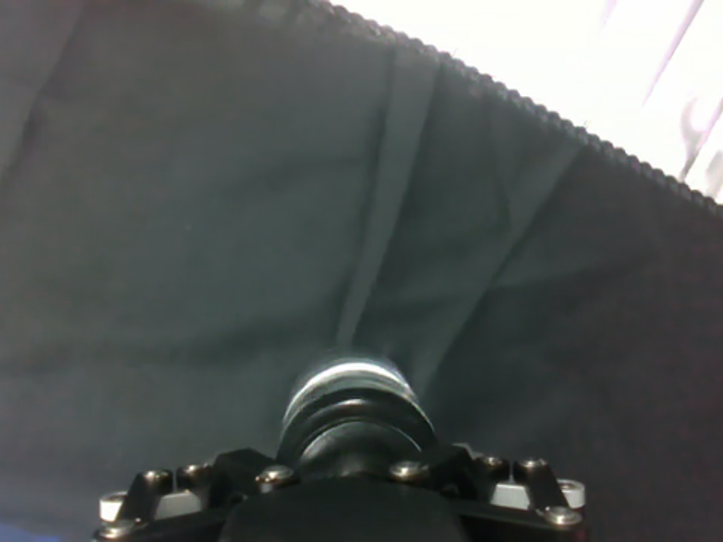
From where the picture was taken, pixel (20, 237) is about 33.1 centimeters away.
By my estimate, pixel (511, 127) is 34.7 centimeters from the camera.
The range from the camera to pixel (594, 23) is 34.9 centimeters.
